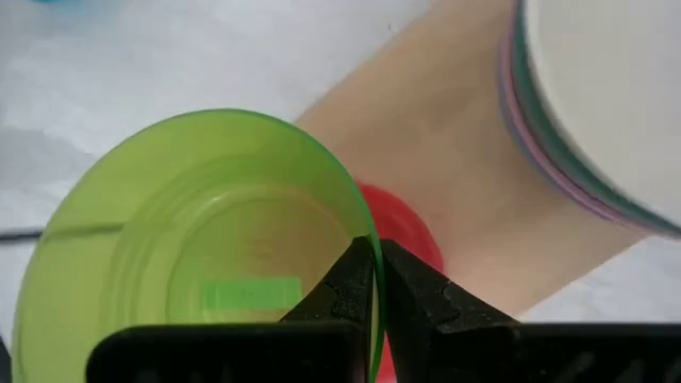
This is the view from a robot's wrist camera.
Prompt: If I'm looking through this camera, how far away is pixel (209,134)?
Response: 130 millimetres

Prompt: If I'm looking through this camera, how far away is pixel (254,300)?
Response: 140 millimetres

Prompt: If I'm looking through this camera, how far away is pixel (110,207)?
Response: 130 millimetres

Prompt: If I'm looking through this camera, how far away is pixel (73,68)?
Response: 394 millimetres

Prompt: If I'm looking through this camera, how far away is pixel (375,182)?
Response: 244 millimetres

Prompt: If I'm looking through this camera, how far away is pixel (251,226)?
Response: 142 millimetres

